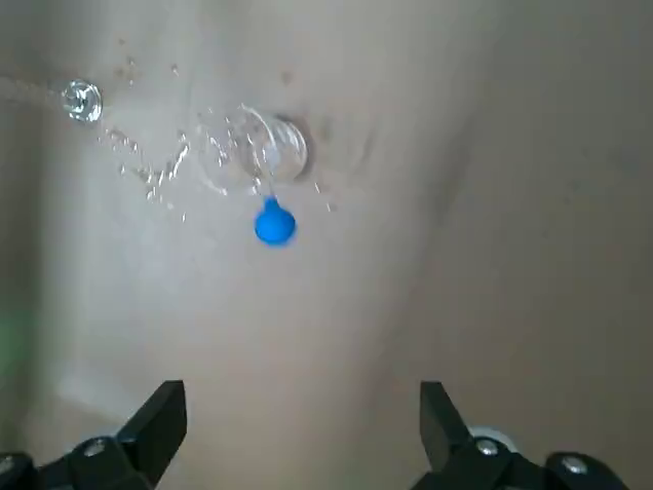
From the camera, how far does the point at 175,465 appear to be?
67.4 centimetres

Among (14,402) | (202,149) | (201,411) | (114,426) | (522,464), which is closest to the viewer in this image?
(522,464)

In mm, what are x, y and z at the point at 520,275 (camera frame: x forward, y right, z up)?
(482, 236, -38)

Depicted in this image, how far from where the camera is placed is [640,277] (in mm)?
450

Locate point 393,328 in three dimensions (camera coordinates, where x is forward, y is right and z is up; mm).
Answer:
(533, 90, -112)

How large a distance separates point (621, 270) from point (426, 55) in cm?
33.5

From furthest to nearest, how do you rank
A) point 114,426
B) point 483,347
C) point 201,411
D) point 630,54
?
point 114,426
point 201,411
point 483,347
point 630,54

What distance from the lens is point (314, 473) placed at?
61.0cm

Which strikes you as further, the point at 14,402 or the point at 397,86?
the point at 14,402

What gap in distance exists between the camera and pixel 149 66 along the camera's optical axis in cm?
54.0

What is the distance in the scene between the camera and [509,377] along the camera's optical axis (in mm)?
509

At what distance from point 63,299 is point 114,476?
69.9 cm

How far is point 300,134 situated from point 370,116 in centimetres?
9.0

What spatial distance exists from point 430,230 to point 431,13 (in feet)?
0.817

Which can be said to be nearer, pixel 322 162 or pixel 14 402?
pixel 322 162

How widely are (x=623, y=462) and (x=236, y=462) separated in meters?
0.546

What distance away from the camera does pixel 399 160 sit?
48.8 cm

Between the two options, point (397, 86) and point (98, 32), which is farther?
point (98, 32)

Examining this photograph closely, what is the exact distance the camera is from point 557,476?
0.284 feet

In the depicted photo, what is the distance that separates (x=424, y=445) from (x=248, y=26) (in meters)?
0.520

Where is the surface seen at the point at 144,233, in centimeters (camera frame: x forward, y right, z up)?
(59.6, -27.4, 1.7)

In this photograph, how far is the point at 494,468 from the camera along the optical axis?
0.087 m

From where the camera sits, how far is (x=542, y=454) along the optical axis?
51.8 centimetres
